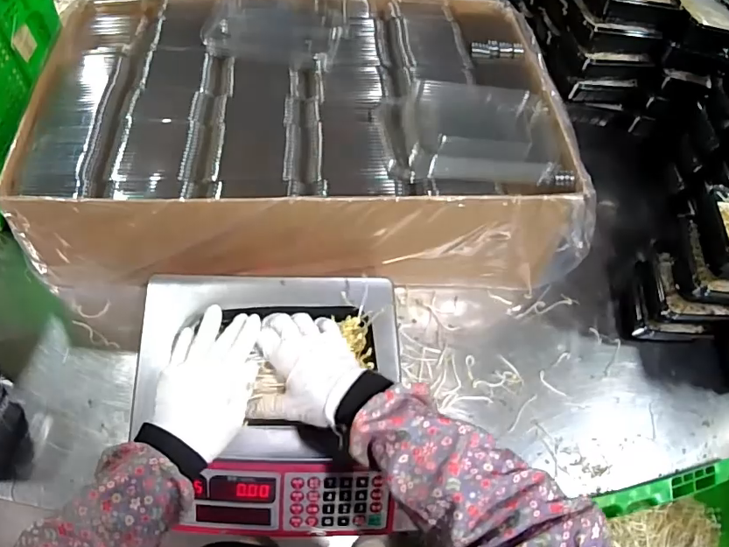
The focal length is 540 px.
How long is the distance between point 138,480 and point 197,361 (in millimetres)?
136

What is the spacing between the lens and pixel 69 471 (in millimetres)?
581

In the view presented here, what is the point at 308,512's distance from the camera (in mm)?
573

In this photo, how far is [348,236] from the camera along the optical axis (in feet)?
2.10

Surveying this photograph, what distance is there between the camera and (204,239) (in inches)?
23.85

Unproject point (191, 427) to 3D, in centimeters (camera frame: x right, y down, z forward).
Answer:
(-14.8, 14.0, 44.8)

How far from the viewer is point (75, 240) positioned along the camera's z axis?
1.924 ft

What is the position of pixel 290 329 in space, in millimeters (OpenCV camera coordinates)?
(-72, 56, 526)

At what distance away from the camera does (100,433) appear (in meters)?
0.61

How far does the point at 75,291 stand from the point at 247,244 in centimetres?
28.9

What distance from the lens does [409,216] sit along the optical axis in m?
0.62

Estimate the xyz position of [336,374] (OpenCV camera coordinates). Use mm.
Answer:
(-23, 89, 470)

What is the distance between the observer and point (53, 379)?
633 millimetres

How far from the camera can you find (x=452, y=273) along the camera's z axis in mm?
737

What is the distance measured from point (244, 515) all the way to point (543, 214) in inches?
19.75
